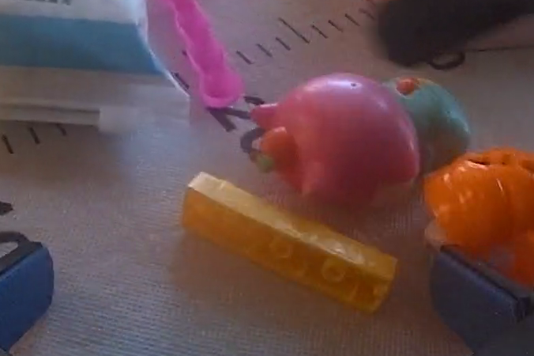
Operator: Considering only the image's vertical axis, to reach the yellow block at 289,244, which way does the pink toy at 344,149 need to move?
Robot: Down.
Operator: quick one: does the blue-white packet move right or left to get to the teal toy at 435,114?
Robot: Right.
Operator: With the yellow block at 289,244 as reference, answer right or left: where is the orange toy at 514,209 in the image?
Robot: Right.
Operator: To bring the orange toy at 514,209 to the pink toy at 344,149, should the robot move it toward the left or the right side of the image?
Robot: Left.
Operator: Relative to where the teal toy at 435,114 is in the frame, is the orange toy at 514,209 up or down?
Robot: Down.
